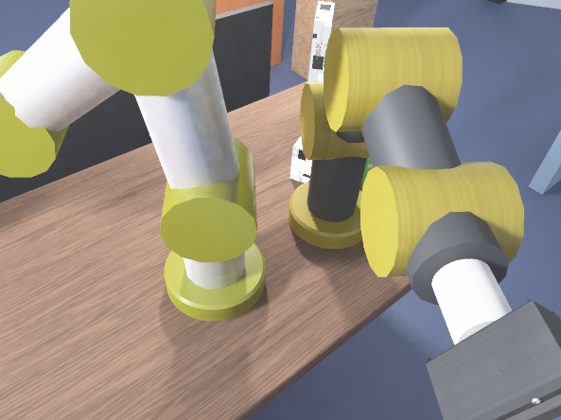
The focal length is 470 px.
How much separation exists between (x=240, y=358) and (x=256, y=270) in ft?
0.396

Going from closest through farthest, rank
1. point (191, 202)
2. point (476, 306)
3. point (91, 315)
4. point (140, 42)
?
1. point (476, 306)
2. point (140, 42)
3. point (191, 202)
4. point (91, 315)

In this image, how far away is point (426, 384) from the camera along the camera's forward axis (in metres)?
1.282

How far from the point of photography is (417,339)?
54.33 inches

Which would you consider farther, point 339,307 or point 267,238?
point 267,238

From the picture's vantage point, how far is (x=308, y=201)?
2.417ft

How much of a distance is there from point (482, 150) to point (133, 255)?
1.783 metres

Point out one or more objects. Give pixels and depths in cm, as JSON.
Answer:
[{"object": "box", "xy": [320, 41], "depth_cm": 92.7}]

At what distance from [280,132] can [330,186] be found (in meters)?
0.303

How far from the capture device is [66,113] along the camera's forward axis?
495 mm

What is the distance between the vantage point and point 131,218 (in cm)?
75.4

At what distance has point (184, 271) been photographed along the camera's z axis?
2.107 ft

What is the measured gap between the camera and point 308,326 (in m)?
0.632

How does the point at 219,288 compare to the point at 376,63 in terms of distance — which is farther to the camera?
the point at 219,288

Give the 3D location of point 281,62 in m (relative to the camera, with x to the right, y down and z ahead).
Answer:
(0.005, -0.791, 2.528)

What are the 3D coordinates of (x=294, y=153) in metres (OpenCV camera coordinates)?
(0.024, -0.096, 0.804)

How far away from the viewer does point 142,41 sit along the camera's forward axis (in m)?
0.362

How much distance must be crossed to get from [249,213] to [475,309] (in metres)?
0.251
